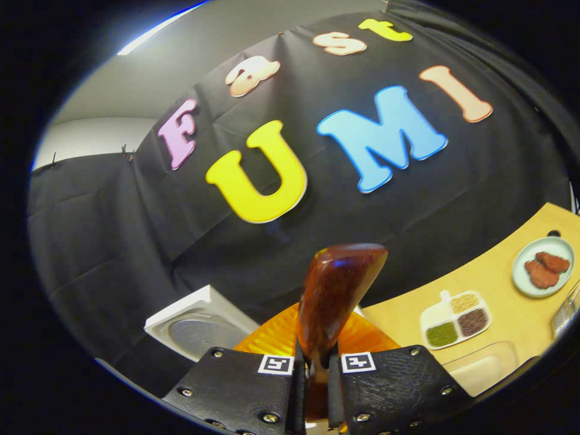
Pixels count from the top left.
Report the depth value at the spot at pixel 205,329. I need it in centimetres. Round it. Just the number. 27
the wooden spoon located at 333,301 vs the divided dish located at 455,327, which is further away divided dish
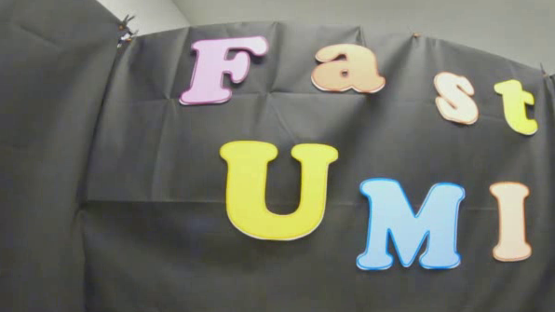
Report the depth value at the spot at pixel 474,226. I need it in centimetres. Round it. Just the number. 83
the spot at pixel 165,62 vs the spot at pixel 85,183, which is further away spot at pixel 165,62
